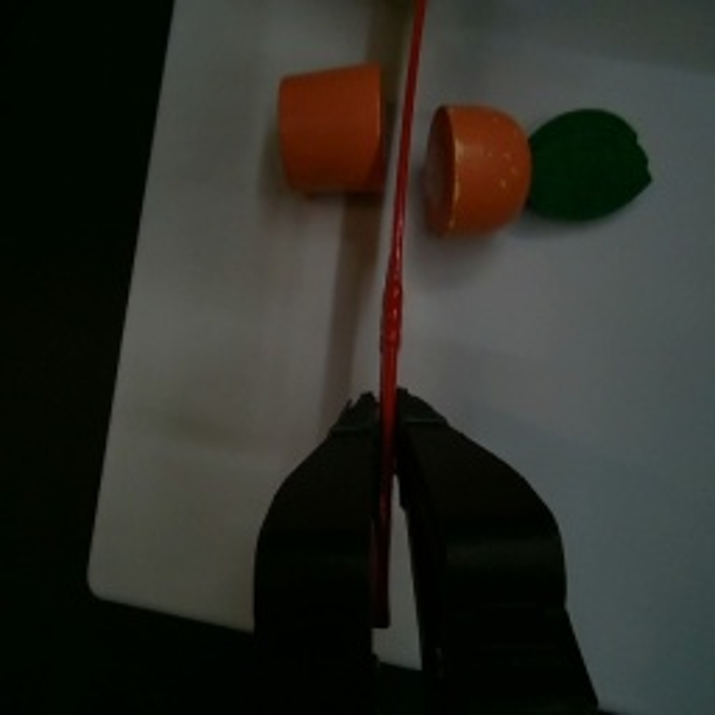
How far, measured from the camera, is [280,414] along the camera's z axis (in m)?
0.172

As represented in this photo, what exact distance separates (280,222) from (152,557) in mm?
111

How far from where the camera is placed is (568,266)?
7.06 inches

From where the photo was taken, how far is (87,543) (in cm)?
16.8

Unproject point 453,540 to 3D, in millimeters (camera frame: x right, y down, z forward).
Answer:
(16, 22, 72)

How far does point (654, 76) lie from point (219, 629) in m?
0.248

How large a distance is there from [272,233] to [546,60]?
132 millimetres

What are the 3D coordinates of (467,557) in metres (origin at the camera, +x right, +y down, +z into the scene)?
(0.018, 0.024, 0.071)

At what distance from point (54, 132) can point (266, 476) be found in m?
0.147

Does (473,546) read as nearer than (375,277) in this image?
Yes

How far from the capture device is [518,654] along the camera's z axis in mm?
67

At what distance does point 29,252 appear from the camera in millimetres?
183

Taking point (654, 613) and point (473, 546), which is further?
point (654, 613)

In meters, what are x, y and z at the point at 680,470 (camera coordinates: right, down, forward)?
(0.126, 0.033, 0.169)

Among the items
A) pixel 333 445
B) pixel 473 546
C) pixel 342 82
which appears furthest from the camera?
pixel 342 82

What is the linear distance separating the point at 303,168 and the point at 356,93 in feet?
0.092

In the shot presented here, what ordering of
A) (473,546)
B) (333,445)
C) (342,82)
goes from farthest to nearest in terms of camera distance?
1. (342,82)
2. (333,445)
3. (473,546)

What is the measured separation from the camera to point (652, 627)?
163 millimetres

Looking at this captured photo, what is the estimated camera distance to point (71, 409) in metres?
0.174

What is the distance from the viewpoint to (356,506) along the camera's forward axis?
80 mm

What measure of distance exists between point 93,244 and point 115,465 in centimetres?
7.0

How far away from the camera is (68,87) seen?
0.193m
